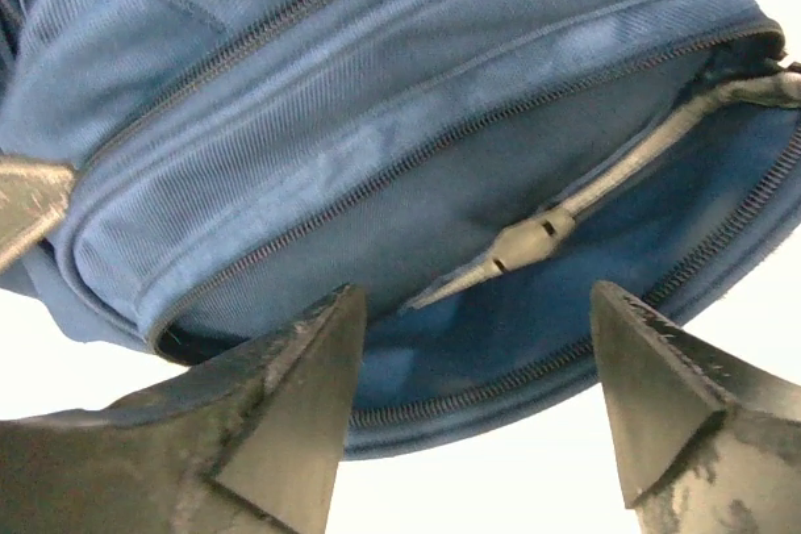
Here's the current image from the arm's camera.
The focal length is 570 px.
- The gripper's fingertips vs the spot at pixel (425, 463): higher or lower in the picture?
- higher
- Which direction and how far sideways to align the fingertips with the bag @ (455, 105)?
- left by 0.5 cm
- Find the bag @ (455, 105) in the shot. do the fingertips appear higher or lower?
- lower
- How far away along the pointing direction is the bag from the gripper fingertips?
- approx. 3.7 cm
